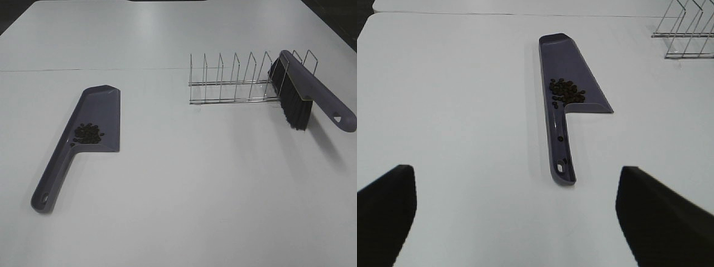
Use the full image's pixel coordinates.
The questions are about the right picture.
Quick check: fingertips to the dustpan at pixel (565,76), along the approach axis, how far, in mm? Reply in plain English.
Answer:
Looking down the gripper's axis, the fingertips are behind the dustpan at pixel (565,76) by 431 mm.
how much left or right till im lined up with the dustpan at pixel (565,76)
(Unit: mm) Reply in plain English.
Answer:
The left-right offset of the dustpan at pixel (565,76) with respect to the end effector is 92 mm right.
